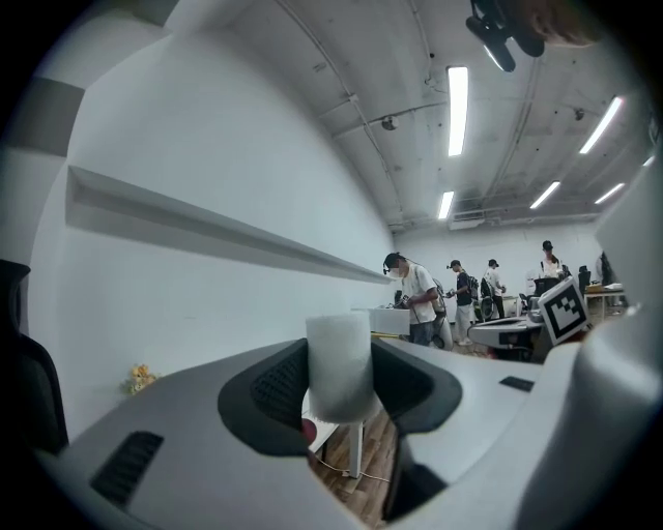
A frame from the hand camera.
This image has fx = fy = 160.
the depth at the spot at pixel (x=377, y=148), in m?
1.701
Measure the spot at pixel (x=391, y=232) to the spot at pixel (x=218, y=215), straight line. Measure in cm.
465.6
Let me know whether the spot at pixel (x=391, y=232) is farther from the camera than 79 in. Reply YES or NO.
YES
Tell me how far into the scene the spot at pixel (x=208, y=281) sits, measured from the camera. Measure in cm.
60.6
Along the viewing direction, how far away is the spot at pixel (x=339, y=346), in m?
0.083
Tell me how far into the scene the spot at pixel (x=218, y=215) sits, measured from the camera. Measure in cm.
54.8
